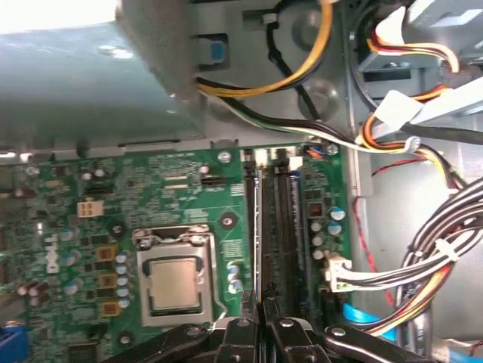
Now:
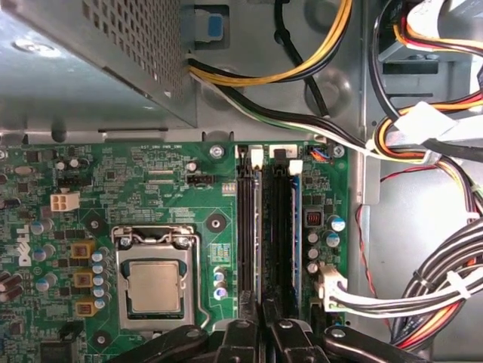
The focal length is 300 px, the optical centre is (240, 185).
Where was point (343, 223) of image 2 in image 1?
[342, 212]
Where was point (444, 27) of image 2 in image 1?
[407, 36]
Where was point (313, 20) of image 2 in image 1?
[300, 42]
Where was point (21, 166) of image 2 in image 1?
[50, 180]
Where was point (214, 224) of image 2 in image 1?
[226, 222]
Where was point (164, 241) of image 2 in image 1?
[181, 240]
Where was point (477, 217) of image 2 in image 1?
[456, 191]
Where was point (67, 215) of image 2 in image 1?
[92, 223]
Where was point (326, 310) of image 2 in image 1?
[334, 291]
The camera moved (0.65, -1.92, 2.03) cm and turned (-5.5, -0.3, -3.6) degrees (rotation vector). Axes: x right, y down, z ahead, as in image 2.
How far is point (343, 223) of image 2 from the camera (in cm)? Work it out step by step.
Same point in image 1: (342, 212)
Lens distortion: small
With the camera's turn undone = (342, 212) rotated by (5.5, 0.3, 3.6) degrees = (342, 190)
Parallax in y = 190 - 223 = -33 px
Pixels from centre = 190 - 185 = 5 px
Depth = (focal length · move down - pixels from centre · move ahead) / parallax = (300 · (-1.92) - 5 · 2.03) / (-33) = (-576 - 10.15) / (-33) = -586.15 / (-33) = 17.8 cm
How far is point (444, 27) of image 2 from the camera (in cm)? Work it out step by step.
Same point in image 1: (407, 36)
Lens distortion: small
With the camera's turn undone = (407, 36) rotated by (5.5, 0.3, 3.6) degrees = (429, 9)
Parallax in y = 9 - 27 = -18 px
Pixels from centre = 9 - 185 = -176 px
Depth = (focal length · move down - pixels from centre · move ahead) / parallax = (300 · (-1.92) - (-176) · 2.03) / (-18) = (-576 - (-357.28)) / (-18) = -218.72 / (-18) = 12.2 cm
